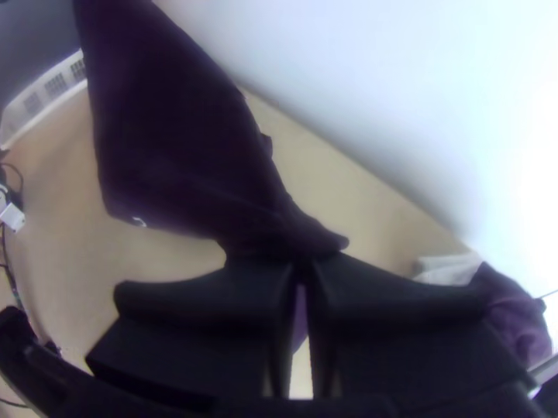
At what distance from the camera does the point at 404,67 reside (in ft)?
1.41

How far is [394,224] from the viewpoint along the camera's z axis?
48.8 centimetres

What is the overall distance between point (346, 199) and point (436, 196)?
27.9cm

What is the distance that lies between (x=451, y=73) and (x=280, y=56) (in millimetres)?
435

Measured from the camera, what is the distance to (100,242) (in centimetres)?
41.7

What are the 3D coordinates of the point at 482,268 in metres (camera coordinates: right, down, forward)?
(0.334, 0.113, 0.343)

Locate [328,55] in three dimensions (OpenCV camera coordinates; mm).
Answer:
(109, -348, 525)

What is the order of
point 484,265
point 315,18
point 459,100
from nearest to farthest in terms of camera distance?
point 484,265 → point 459,100 → point 315,18

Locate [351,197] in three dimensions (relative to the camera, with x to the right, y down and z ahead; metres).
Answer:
(0.142, -0.022, 0.510)

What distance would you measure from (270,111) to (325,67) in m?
0.17

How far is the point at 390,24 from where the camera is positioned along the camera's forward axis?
37.9cm

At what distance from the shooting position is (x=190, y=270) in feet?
1.37

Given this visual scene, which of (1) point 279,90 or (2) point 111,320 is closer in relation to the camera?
(2) point 111,320

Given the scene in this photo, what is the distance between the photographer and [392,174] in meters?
0.65

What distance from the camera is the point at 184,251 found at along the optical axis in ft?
1.41

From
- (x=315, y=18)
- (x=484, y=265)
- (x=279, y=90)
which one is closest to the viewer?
(x=484, y=265)

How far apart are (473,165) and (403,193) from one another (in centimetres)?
22.8

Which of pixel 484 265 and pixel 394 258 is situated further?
pixel 394 258

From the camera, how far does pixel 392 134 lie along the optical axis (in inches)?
22.21

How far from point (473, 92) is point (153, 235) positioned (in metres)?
0.64

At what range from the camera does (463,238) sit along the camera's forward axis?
2.002 feet

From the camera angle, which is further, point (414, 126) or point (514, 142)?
point (414, 126)

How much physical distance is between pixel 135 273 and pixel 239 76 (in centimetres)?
66.4
